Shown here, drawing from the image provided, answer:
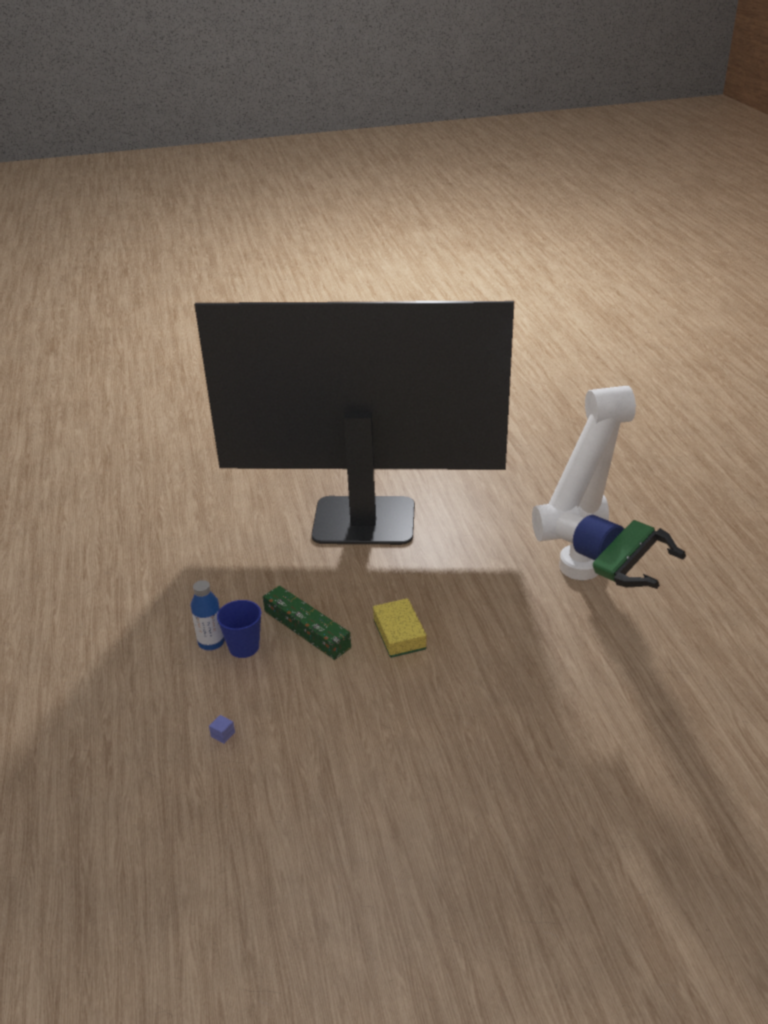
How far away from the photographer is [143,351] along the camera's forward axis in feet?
9.40

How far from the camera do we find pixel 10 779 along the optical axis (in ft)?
5.28

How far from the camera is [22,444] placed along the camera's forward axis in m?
2.46

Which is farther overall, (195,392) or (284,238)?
(284,238)

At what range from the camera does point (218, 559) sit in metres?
2.06

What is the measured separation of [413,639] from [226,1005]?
0.71 meters

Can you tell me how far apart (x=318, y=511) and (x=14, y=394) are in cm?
104.9

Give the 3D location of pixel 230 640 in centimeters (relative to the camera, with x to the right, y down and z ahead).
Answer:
(-28.1, 23.5, 179.0)

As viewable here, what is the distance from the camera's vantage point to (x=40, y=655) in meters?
1.84

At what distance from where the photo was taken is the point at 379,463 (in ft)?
6.76

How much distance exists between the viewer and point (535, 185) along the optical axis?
13.060 ft

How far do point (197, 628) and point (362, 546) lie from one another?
1.402 ft

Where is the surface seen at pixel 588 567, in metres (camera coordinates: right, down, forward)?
(0.408, 0.111, 1.953)

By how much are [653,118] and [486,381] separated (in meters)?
3.44

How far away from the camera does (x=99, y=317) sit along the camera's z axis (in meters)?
3.07

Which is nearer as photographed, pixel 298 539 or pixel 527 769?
pixel 527 769

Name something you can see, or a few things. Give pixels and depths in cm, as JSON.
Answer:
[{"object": "sponge", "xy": [399, 628], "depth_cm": 181.8}, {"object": "cube", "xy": [221, 729], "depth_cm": 164.3}]
